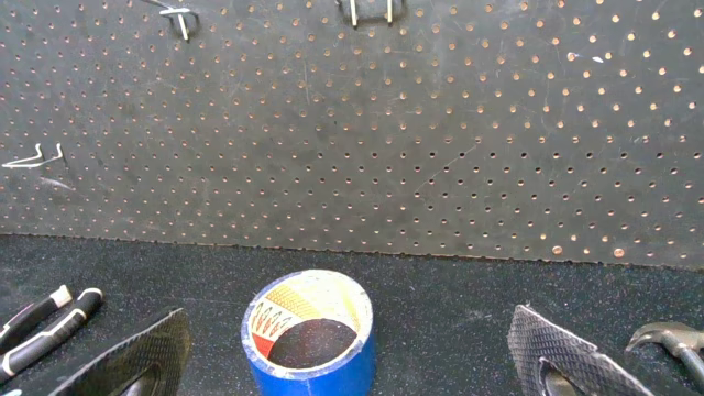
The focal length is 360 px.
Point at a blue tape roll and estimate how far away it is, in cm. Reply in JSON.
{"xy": [323, 287], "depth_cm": 26.9}
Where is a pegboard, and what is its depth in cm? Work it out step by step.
Pixel: (475, 130)
Opposite edges: (352, 26), (352, 250)
Size in pixels = 250 - 26 = 224 px
Physical size: about 20.9 cm
Depth = focal length * physical size / size in pixels = 360 * 20.9 / 224 = 33.6 cm
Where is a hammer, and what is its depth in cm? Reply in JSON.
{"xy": [680, 339], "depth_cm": 24.1}
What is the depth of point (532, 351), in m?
0.087
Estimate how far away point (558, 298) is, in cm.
29.9
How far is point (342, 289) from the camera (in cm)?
26.1
